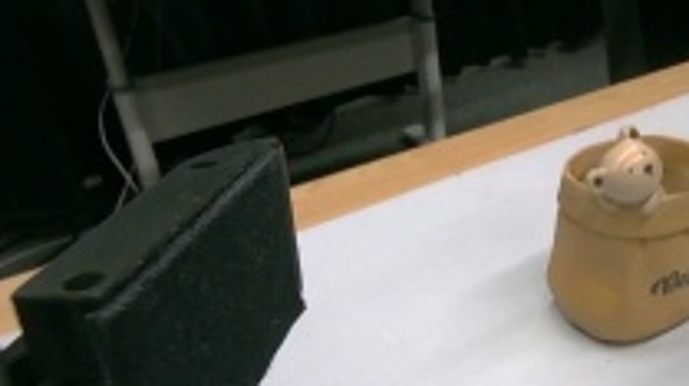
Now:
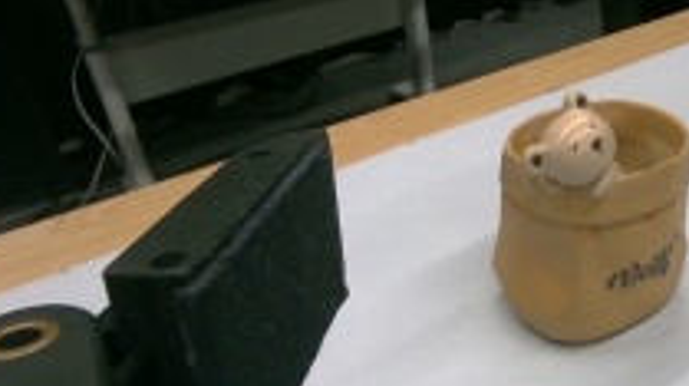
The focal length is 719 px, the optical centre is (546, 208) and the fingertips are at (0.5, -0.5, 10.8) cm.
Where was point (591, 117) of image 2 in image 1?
[642, 146]
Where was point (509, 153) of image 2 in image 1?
[567, 177]
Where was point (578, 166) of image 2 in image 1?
[632, 187]
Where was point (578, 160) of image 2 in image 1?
[632, 182]
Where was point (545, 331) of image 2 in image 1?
[595, 332]
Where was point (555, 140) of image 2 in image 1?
[612, 165]
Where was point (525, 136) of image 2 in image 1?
[580, 163]
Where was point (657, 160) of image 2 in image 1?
out of view
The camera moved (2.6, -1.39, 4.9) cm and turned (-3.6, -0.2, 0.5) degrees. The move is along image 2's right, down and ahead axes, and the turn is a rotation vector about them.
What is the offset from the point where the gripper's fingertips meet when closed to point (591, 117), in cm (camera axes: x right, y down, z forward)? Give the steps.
Match in image 1: (642, 146)
Lens distortion: small
Corrected for the turn = (642, 146) rotated by (3.6, 0.2, -0.5) degrees = (645, 99)
Disparity in x = 645 - 591 = 54 px
Pixels from centre = 645 - 546 = 99 px
Depth = (focal length * move right - pixels from centre * move ahead) / disparity = (719 * 2.6 - 99 * 4.9) / 54 = (1869.4 - 485.1) / 54 = 1384.3 / 54 = 25.6 cm
Right of the camera = (x - centre x) * depth / focal length = (591 - 546) * 25.6 / 719 = 1.6 cm
Down from the camera = (y - centre y) * depth / focal length = (117 - 208) * 25.6 / 719 = -3.2 cm
From the fingertips = (right, down, depth) - fingertips = (1.6, -3.2, 25.6) - (0.5, -0.5, 10.8) = (1.1, -2.7, 14.8) cm
Between the fingers? no
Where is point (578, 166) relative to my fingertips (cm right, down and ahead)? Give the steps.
Match in image 1: (632, 187)
Lens distortion: small
Corrected for the turn = (632, 187) rotated by (3.6, 0.2, -0.5) degrees = (634, 141)
Disparity in x = 634 - 578 = 56 px
Pixels from centre = 634 - 546 = 88 px
Depth = (focal length * move right - pixels from centre * move ahead) / disparity = (719 * 2.6 - 88 * 4.9) / 56 = (1869.4 - 431.2) / 56 = 1438.2 / 56 = 25.7 cm
Right of the camera = (x - centre x) * depth / focal length = (578 - 546) * 25.7 / 719 = 1.1 cm
Down from the camera = (y - centre y) * depth / focal length = (166 - 208) * 25.7 / 719 = -1.5 cm
From the fingertips = (right, down, depth) - fingertips = (1.1, -1.5, 25.7) - (0.5, -0.5, 10.8) = (0.6, -1.0, 14.9) cm
Between the fingers? no
